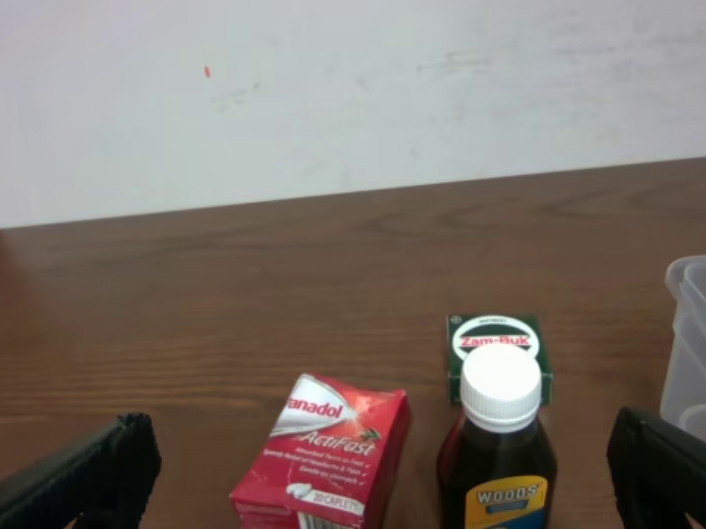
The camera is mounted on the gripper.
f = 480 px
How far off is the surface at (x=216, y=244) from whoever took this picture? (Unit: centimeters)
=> 55.3 centimeters
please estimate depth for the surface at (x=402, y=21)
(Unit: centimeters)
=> 50.9 centimeters
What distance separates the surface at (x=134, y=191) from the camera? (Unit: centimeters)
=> 63.8 centimeters
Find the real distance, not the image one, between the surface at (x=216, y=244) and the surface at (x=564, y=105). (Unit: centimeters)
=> 43.2 centimeters
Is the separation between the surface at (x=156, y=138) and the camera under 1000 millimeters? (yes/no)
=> Yes
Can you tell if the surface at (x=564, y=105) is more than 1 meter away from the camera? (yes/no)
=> No
